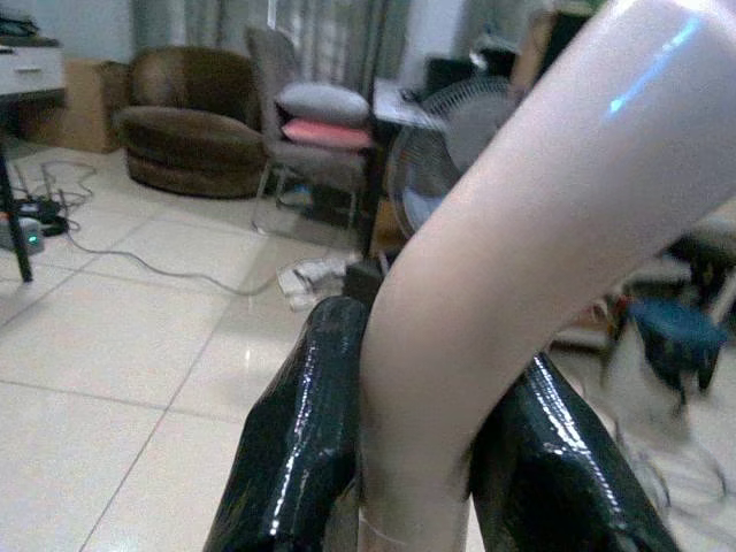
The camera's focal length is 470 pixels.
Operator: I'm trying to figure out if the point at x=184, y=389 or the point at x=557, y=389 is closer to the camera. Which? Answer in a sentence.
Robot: Looking at the point at x=184, y=389 and the point at x=557, y=389, what sits nearer the lens is the point at x=557, y=389.
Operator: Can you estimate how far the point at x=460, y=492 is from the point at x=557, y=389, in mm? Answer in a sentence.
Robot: The real-world distance between the point at x=557, y=389 and the point at x=460, y=492 is approximately 26 mm.
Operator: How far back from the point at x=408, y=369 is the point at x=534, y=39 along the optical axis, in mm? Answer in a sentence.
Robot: The point at x=534, y=39 sits deeper in the scene than the point at x=408, y=369, by 993 mm.
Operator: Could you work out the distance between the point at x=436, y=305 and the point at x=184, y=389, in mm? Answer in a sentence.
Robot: A straight line from the point at x=436, y=305 to the point at x=184, y=389 would be 1122 mm long.
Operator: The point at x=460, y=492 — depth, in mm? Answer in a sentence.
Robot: The point at x=460, y=492 sits 76 mm from the camera.
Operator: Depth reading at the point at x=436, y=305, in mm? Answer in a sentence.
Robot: From the viewpoint of this photo, the point at x=436, y=305 is 61 mm away.
